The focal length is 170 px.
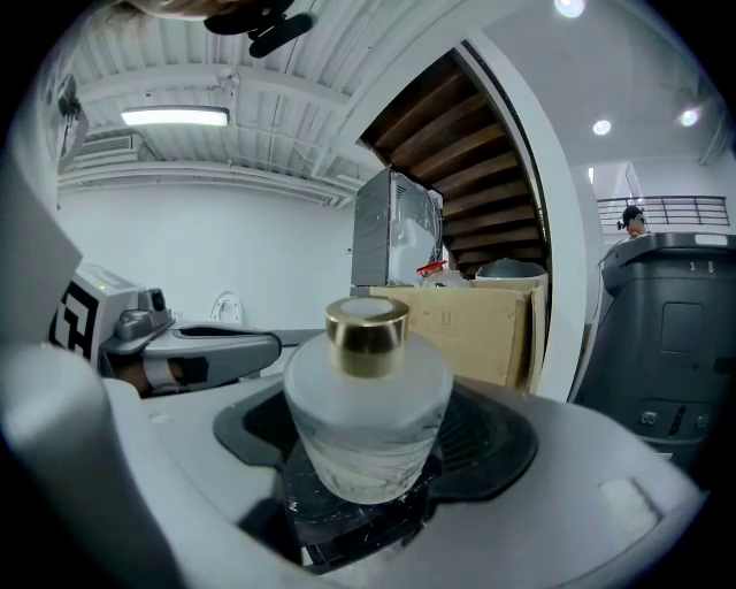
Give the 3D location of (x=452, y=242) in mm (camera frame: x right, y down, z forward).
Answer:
(1134, -671, 2240)

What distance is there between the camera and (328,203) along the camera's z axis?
265.3cm

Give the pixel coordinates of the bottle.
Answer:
(365, 397)

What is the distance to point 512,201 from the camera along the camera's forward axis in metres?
1.311

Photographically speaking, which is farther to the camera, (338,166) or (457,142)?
(338,166)

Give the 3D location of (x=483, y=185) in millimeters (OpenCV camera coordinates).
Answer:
(1110, -1033, 1382)

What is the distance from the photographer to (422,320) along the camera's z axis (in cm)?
44.6

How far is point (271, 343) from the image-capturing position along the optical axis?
0.125m

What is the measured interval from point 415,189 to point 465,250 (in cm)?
150.6

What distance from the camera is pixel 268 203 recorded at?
7.184 feet

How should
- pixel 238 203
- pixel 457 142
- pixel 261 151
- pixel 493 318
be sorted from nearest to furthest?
pixel 493 318
pixel 457 142
pixel 261 151
pixel 238 203

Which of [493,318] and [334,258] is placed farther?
[334,258]

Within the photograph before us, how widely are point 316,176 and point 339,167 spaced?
343mm

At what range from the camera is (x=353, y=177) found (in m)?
2.105

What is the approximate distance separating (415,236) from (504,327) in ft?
3.007

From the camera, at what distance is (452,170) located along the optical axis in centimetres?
143.9

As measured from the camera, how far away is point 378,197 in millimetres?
1111

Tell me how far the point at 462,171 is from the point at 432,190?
55.9 cm
